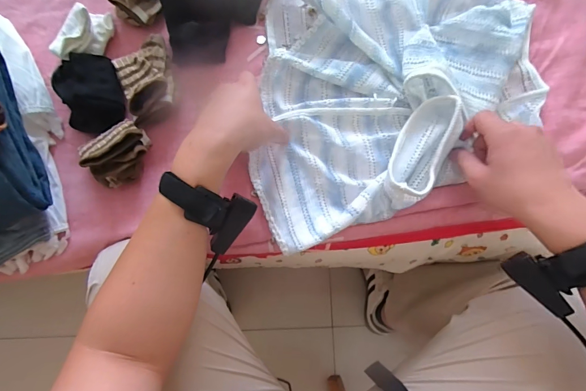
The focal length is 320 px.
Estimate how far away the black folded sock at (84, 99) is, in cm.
46.1
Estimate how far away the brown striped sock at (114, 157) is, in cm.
43.3
